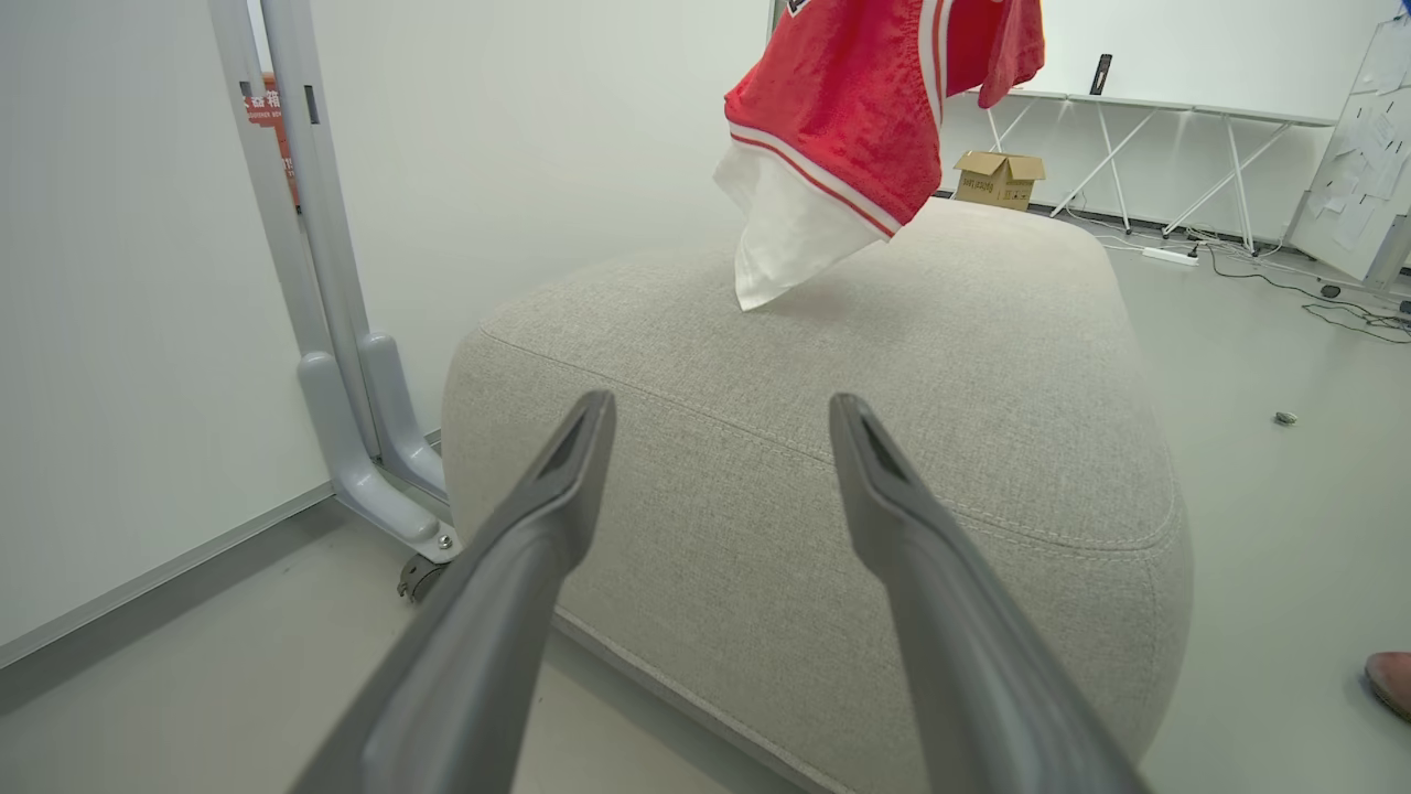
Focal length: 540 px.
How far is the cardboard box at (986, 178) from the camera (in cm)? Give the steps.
Actual size ≈ 35.0 cm
Edges: (961, 175), (1032, 184)
Size in the image = √((1032 - 961)² + (184 - 175)²) = 72 px
Distance = focal length × actual size / size in the image = 540 × 35.0 / 72 = 262.5 cm
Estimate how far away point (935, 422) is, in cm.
30.6
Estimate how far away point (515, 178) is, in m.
0.725
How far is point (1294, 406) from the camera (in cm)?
114.8
